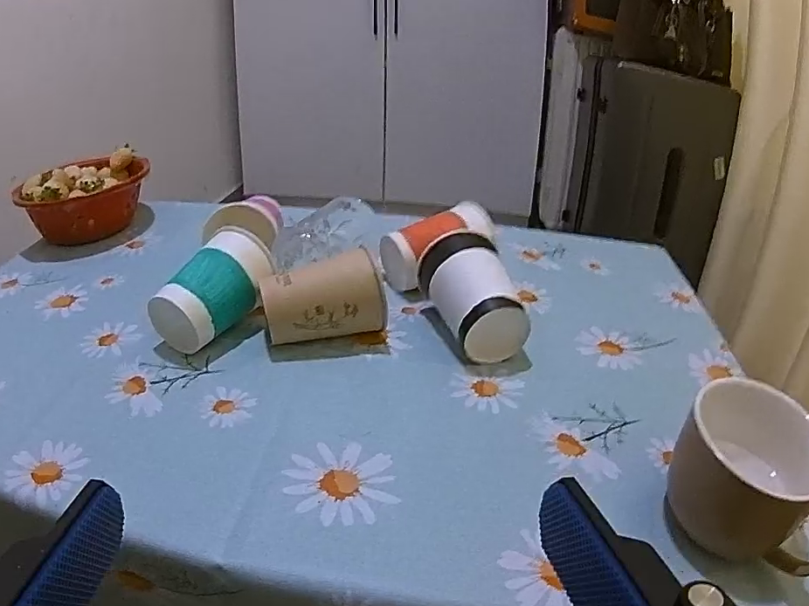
Which one's further back, the blue daisy tablecloth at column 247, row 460 or the orange cup at column 418, row 241?
the orange cup
How far should the jaws open to grab the brown cup at column 326, row 307?
2.4 inches
Could you tell me how long the brown cup at column 326, row 307 is in the real world?
3.5 inches
Which is further off, the dark suitcase or the teal cup at column 212, row 290?
the dark suitcase
